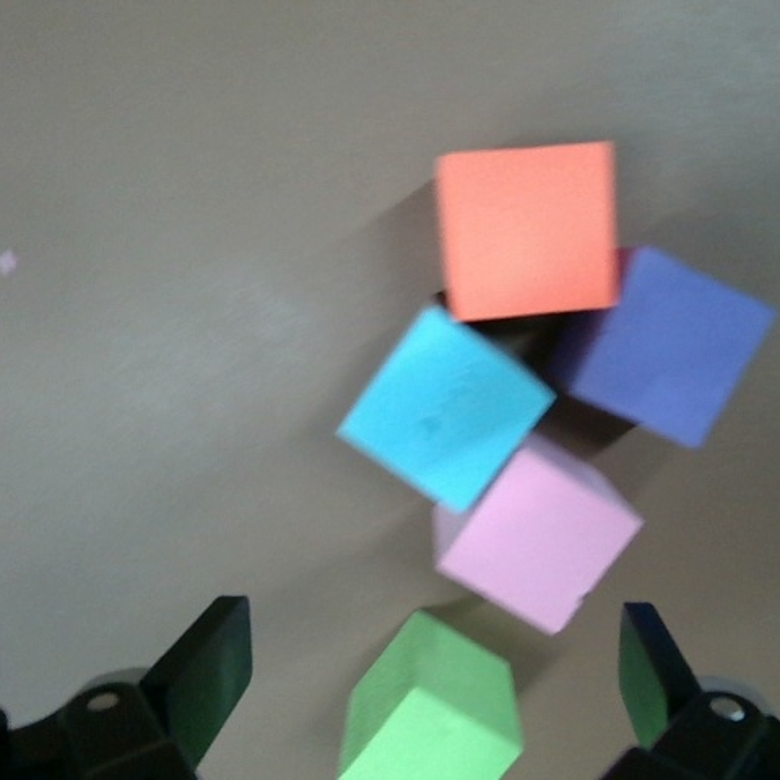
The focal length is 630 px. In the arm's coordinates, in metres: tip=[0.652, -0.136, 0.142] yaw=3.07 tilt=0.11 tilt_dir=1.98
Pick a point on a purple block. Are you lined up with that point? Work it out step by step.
Purple block: at (548, 527)
Where the gripper would land: (439, 468)
Gap right in the picture ~ 0.044 m
Gap up in the picture ~ -0.007 m
Picture right, in the arm's axes = (cos(yaw), sin(yaw)) = (cos(3.07), sin(3.07)) = (-0.997, 0.072)
Picture up, in the arm's axes = (-sin(yaw), cos(yaw)) = (-0.072, -0.997)
Move = gap right * picture right + gap up * picture up = 0.044 * (-0.997, 0.072) + (-0.007) * (-0.072, -0.997) = (-0.043, 0.010) m
Target = tip + move = (0.652, -0.136) + (-0.043, 0.010) = (0.609, -0.126) m
Distance to move = sqrt((-0.043)**2 + 0.010**2) = 0.044 m
Lined up (within 0.02 m)? 0.044 >= 0.02, so no
